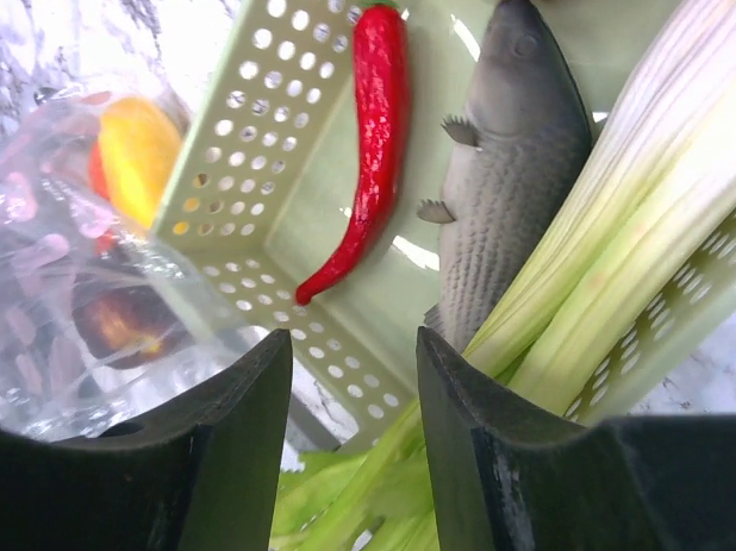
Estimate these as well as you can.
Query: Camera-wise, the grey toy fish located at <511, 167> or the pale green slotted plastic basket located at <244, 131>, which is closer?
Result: the grey toy fish
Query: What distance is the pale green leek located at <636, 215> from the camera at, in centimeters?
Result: 14.8 centimeters
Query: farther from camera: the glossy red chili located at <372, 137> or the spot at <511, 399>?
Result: the glossy red chili located at <372, 137>
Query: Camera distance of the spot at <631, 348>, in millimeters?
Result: 150 millimeters
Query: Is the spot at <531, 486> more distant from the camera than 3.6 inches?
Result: no
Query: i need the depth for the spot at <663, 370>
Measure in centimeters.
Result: 13.4 centimeters
